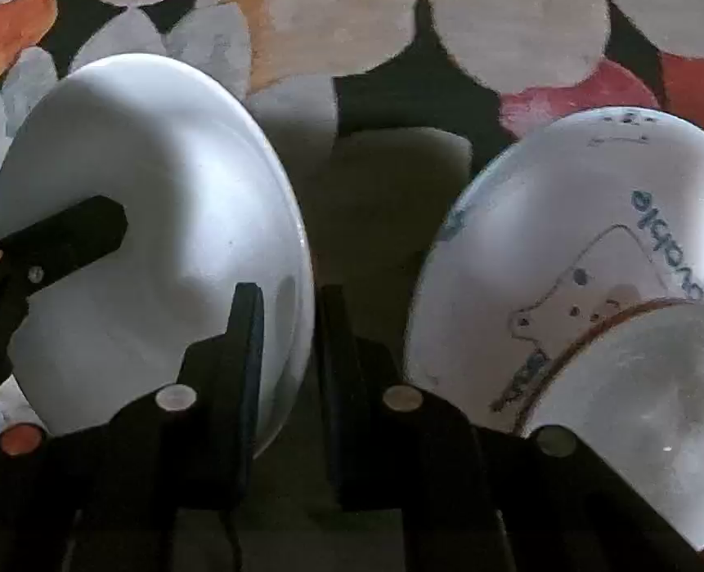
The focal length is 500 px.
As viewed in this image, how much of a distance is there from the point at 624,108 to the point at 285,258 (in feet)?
0.477

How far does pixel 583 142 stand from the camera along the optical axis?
18.6cm

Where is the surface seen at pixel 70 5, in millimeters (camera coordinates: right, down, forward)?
(-200, -195, 275)

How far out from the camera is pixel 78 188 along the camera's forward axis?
0.450 ft

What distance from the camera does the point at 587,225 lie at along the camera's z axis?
8.01 inches

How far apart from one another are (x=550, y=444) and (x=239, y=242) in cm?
10.2

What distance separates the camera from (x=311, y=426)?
255mm

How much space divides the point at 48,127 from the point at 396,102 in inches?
7.06

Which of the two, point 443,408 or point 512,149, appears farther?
point 512,149

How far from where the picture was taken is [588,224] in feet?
0.667

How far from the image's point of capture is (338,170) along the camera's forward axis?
0.253 metres

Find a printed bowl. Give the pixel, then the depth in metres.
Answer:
(659, 202), 0.198 metres

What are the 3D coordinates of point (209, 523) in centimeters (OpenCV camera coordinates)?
(-7.5, 14.1, 26.0)

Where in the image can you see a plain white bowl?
(659,398)

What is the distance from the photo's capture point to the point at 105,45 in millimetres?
271

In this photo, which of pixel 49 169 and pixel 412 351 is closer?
pixel 49 169

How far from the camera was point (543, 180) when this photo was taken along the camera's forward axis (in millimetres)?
194

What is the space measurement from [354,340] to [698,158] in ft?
0.594

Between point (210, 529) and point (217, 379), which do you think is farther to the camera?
point (210, 529)
